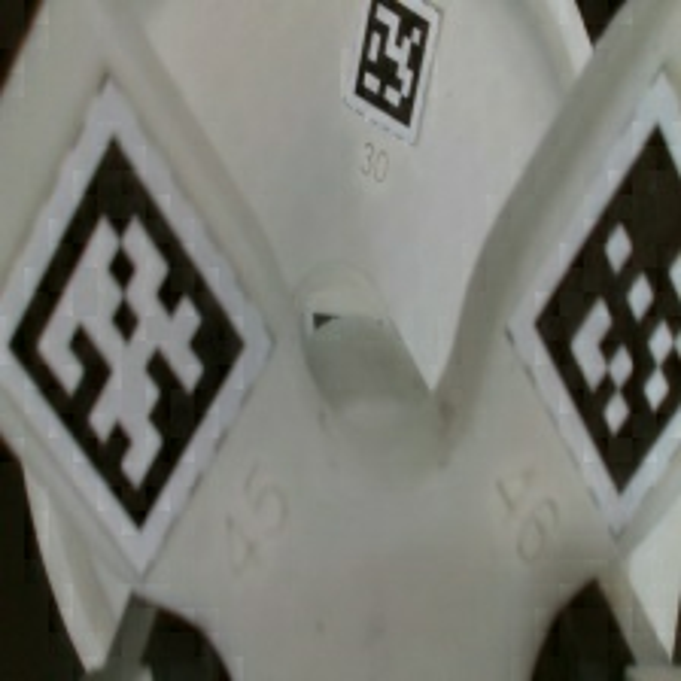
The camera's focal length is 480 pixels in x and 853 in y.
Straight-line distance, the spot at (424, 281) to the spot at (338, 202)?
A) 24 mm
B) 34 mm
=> B
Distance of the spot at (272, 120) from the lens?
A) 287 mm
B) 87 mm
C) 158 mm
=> C
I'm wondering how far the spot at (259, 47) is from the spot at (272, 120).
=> 13 mm
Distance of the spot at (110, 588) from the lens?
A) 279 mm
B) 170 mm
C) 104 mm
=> B
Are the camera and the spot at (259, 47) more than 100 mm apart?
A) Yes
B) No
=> A
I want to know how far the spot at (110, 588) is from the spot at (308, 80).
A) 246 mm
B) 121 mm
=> B
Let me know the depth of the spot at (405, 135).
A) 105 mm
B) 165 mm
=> B
